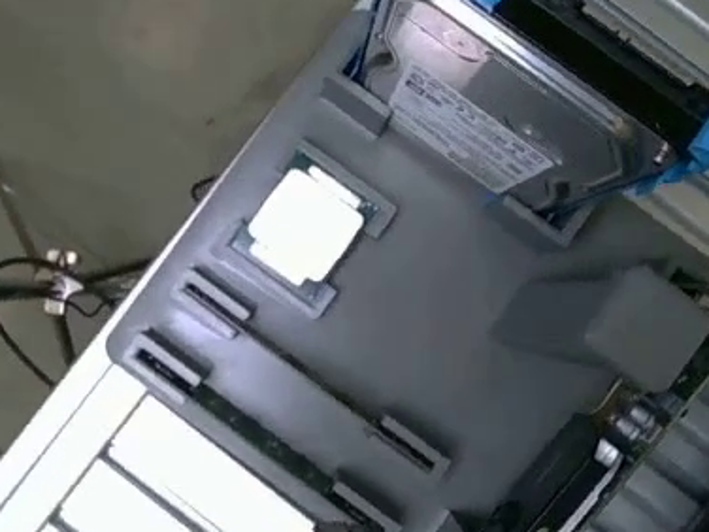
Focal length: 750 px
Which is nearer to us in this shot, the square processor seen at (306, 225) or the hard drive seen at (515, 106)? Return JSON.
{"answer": "hard drive"}

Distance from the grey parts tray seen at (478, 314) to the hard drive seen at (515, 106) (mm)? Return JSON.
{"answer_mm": 138}

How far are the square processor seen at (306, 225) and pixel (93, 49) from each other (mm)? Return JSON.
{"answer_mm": 1034}

